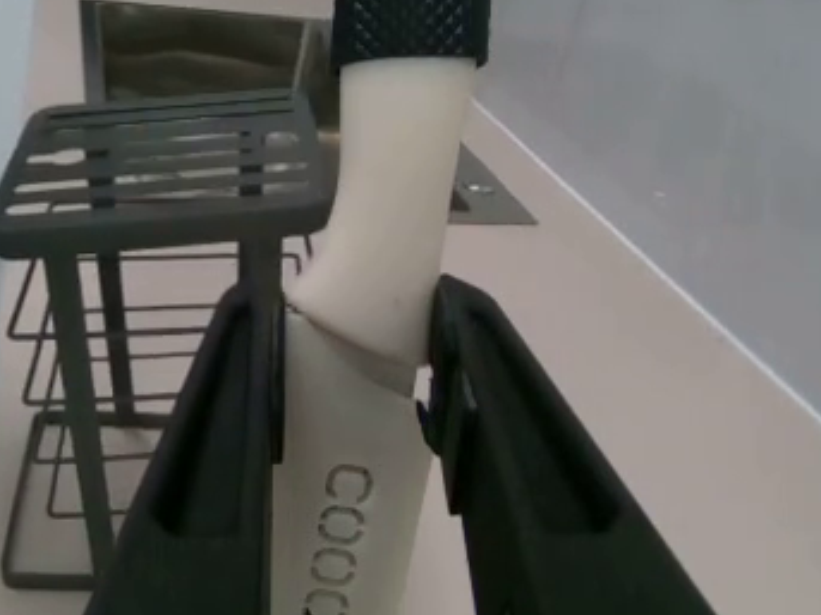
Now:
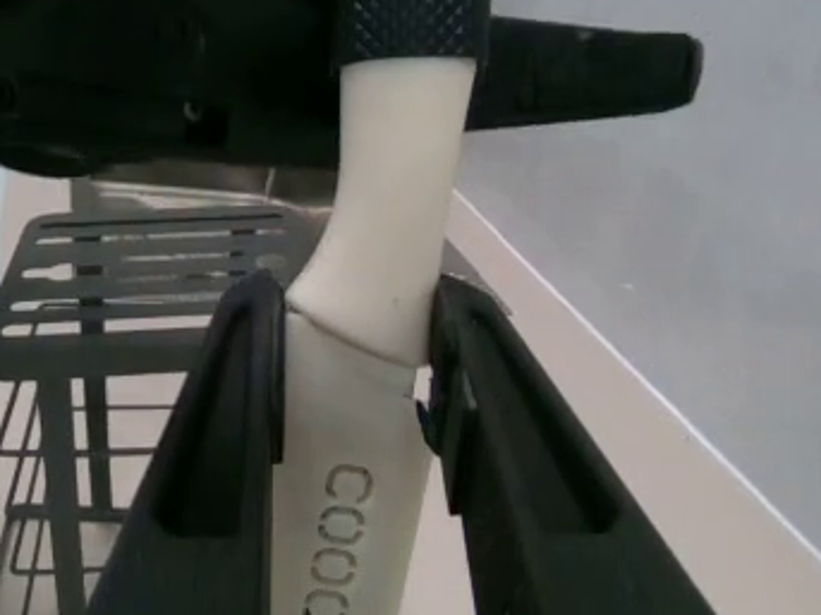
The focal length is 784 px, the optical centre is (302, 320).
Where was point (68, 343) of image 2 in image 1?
[77, 220]
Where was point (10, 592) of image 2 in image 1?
[36, 482]
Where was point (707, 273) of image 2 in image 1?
[734, 173]
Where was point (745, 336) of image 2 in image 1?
[773, 234]
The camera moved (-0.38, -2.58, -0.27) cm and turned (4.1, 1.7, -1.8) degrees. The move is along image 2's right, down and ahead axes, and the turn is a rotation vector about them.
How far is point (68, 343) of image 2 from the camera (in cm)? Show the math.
Match in image 1: (77, 220)
Lens distortion: small
With the camera's turn undone = (77, 220) rotated by (-4.1, -1.7, 1.8) degrees = (56, 269)
Disparity in y = 269 - 343 = -74 px
Pixels from centre = 269 - 320 = -51 px
Depth = (focal length * move down - pixels from centre * move ahead) / disparity = (784 * (-2.58) - (-51) * (-0.27)) / (-74) = (-2022.72 - 13.77) / (-74) = -2036.49 / (-74) = 27.5 cm
